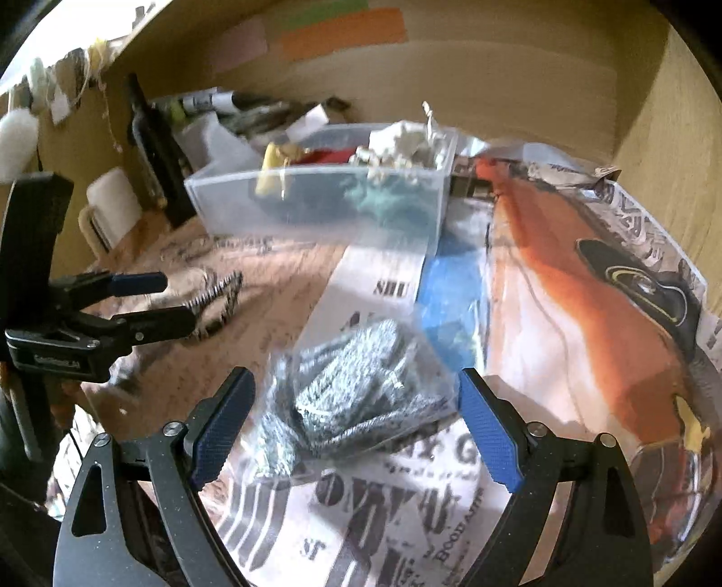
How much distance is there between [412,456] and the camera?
0.095 m

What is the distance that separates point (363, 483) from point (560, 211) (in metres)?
0.299

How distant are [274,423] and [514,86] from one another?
0.422 m

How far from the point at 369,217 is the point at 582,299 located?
6.29 inches

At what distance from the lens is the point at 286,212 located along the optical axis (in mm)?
213

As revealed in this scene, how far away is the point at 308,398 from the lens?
0.100 m

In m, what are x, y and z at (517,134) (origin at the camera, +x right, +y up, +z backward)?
(0.219, 0.223, -0.281)

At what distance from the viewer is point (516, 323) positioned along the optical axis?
137 millimetres

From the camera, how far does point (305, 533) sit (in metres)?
0.079

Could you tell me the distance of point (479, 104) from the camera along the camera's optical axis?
0.904 feet

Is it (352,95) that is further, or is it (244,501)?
(352,95)

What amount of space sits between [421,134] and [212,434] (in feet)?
0.863

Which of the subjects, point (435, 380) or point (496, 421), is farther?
point (435, 380)

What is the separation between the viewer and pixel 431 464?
9.2 centimetres

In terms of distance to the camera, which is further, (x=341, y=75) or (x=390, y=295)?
(x=341, y=75)

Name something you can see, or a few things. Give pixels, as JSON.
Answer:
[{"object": "clear bag", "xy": [357, 398]}, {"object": "white mug", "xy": [113, 208]}]

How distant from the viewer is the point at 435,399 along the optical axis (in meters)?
0.098

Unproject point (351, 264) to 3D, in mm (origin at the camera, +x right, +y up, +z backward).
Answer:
(-3, 25, -199)
